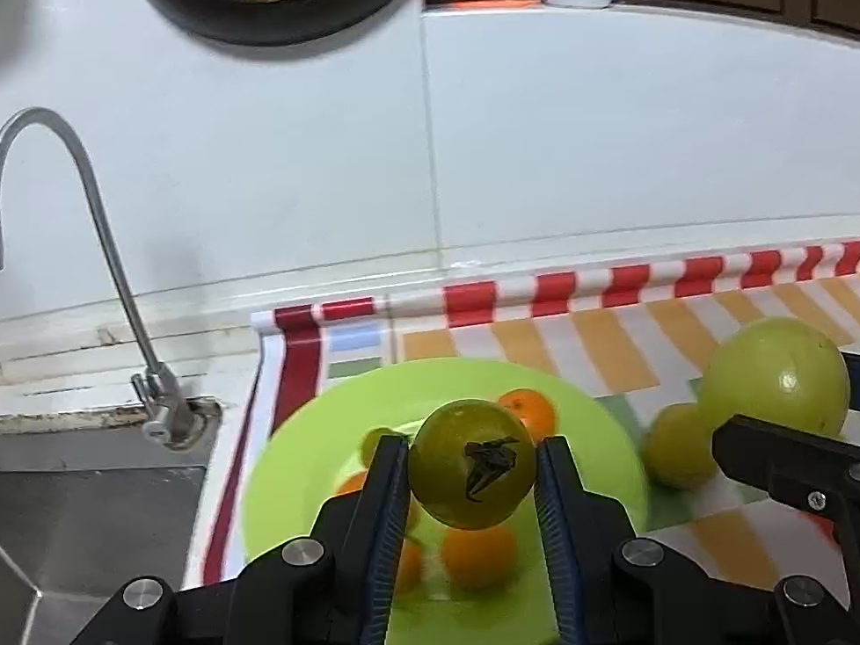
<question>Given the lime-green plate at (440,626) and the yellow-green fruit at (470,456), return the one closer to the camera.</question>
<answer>the yellow-green fruit</answer>
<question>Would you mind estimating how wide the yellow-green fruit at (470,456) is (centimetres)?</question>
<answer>2.7cm</answer>
